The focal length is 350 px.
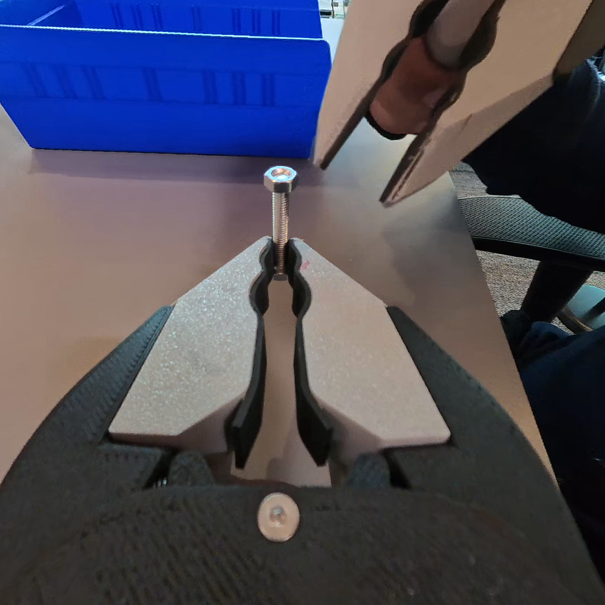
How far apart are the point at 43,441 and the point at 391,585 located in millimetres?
61

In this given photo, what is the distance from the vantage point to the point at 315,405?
7.2cm

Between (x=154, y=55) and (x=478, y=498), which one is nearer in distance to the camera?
(x=478, y=498)

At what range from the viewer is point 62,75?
24.8 cm

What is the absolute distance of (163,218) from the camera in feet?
0.86

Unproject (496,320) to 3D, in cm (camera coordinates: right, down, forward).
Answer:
(12.0, 0.9, 22.8)

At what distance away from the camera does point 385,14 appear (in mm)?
101

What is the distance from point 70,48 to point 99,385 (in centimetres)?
28.9

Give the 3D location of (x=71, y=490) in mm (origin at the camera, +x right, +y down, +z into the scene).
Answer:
(-38, 30, 57)

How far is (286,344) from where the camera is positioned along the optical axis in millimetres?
206

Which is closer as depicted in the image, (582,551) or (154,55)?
(582,551)

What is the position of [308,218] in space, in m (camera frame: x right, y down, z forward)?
(0.003, -0.068, 0.274)

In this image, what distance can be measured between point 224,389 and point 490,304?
21.2 centimetres

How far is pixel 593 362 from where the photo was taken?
0.28m

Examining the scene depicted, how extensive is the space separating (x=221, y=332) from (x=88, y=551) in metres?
0.05

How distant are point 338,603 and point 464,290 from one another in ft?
0.74

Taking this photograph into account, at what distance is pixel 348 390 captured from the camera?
0.07 meters

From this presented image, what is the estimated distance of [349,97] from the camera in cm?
9.9

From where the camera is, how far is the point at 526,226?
38.8 centimetres
